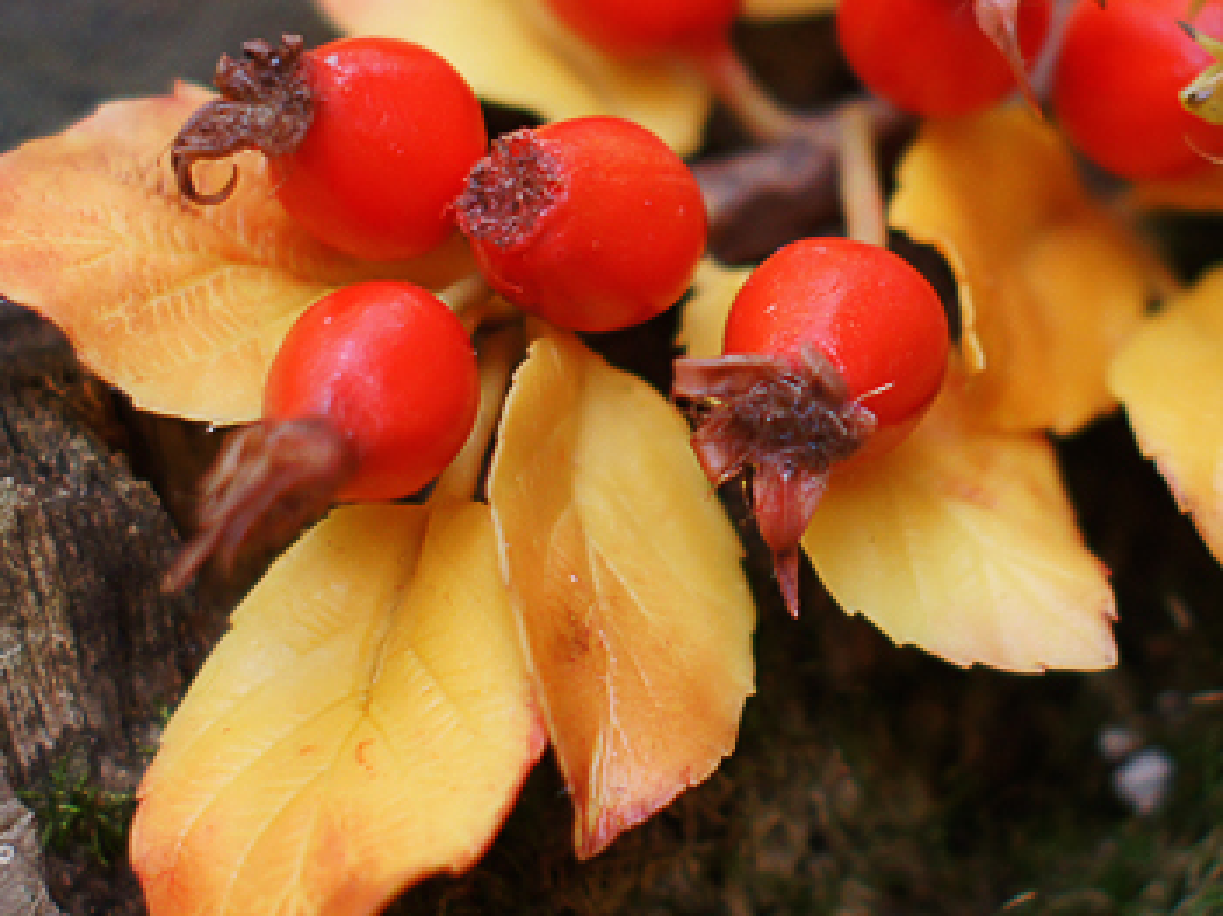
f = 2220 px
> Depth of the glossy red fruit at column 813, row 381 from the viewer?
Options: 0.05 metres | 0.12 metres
0.12 metres
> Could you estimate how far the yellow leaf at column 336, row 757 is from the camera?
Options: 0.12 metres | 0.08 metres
0.12 metres
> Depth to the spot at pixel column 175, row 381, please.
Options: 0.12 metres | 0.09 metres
0.12 metres
